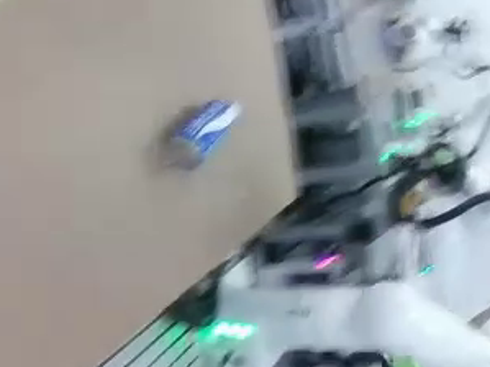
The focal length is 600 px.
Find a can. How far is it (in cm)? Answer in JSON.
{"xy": [199, 135], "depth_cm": 74.4}
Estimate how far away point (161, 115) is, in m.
0.758
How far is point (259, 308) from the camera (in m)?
1.072
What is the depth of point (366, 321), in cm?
94.4
